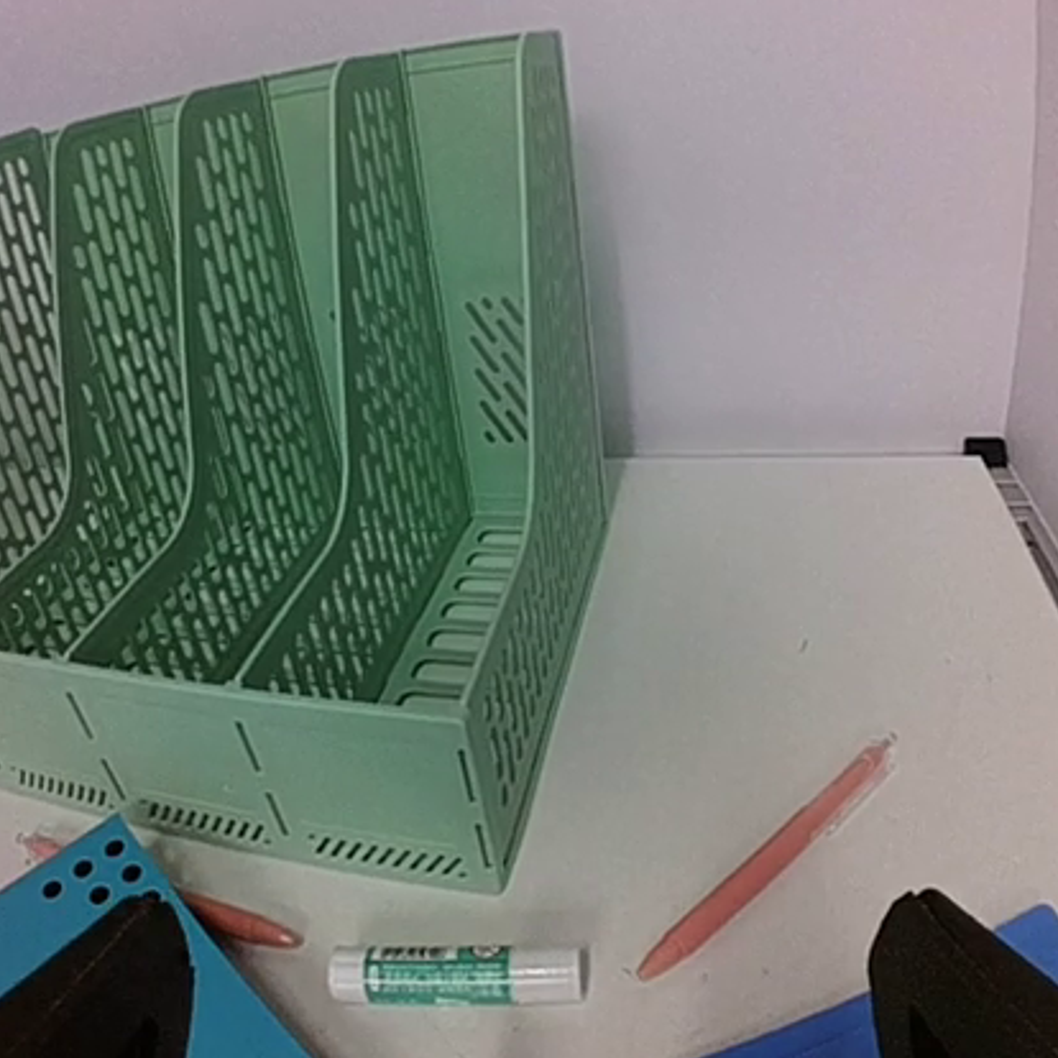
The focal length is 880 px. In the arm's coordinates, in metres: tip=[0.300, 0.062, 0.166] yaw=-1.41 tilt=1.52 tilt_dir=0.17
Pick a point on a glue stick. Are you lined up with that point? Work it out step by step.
Glue stick: at (456, 977)
Going straight down, the gripper lands: below the image
Gap right in the image: about -0.042 m
Gap up in the image: about 0.091 m
Image right, in the arm's axes = (cos(yaw), sin(yaw)) = (cos(-1.41), sin(-1.41)) = (0.160, -0.987)
Image up, in the arm's axes = (-sin(yaw), cos(yaw)) = (0.987, 0.160)
Move = gap right * image right + gap up * image up = -0.042 * (0.160, -0.987) + 0.091 * (0.987, 0.160) = (0.083, 0.056) m
New position = tip + move = (0.300, 0.062) + (0.083, 0.056) = (0.383, 0.118) m
Distance to move = sqrt(0.083^2 + 0.056^2) = 0.100 m
Lined up (within 0.02 m)? 0.100 >= 0.02, so no
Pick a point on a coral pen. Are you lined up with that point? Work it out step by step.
Coral pen: at (767, 859)
Going straight down, the gripper lands: below the image
Gap right in the image: about 0.066 m
Gap up in the image: about 0.137 m
Image right, in the arm's axes = (cos(yaw), sin(yaw)) = (cos(-1.41), sin(-1.41)) = (0.160, -0.987)
Image up, in the arm's axes = (-sin(yaw), cos(yaw)) = (0.987, 0.160)
Move = gap right * image right + gap up * image up = 0.066 * (0.160, -0.987) + 0.137 * (0.987, 0.160) = (0.146, -0.043) m
New position = tip + move = (0.300, 0.062) + (0.146, -0.043) = (0.446, 0.019) m
Distance to move = sqrt(0.146^2 + (-0.043)^2) = 0.152 m
Lined up (within 0.02 m)? 0.152 >= 0.02, so no
